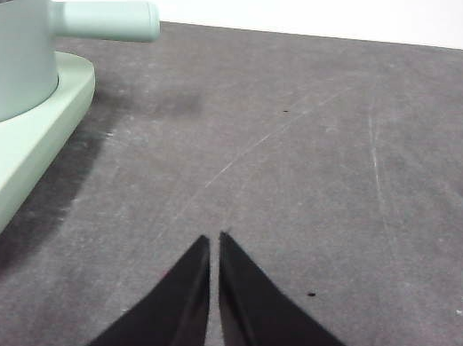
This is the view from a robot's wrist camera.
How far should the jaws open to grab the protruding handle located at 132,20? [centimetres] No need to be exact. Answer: 3
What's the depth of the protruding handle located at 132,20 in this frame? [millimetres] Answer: 313
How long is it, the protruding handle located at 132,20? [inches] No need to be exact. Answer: 3
